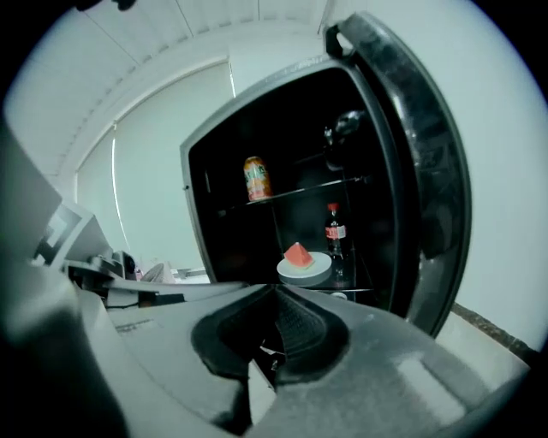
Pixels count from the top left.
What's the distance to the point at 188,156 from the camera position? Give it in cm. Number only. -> 22.4
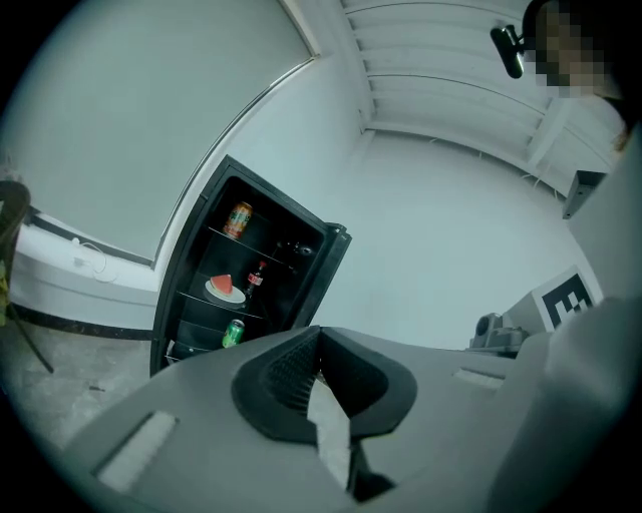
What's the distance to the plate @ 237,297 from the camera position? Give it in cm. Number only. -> 49.2
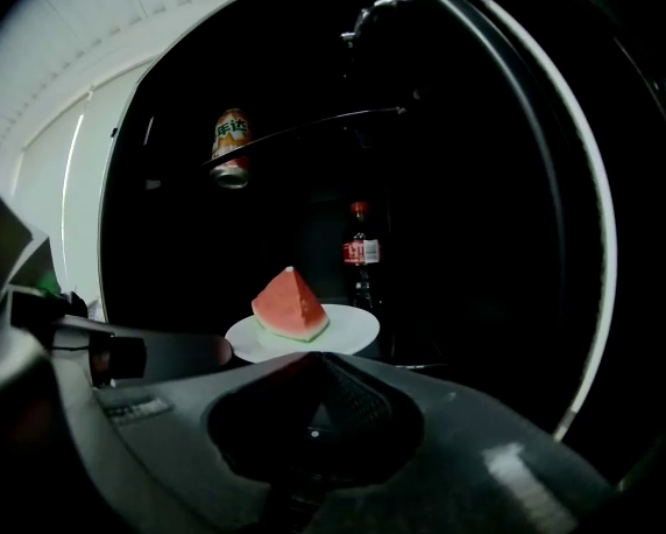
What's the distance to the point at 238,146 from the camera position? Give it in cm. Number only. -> 18.4
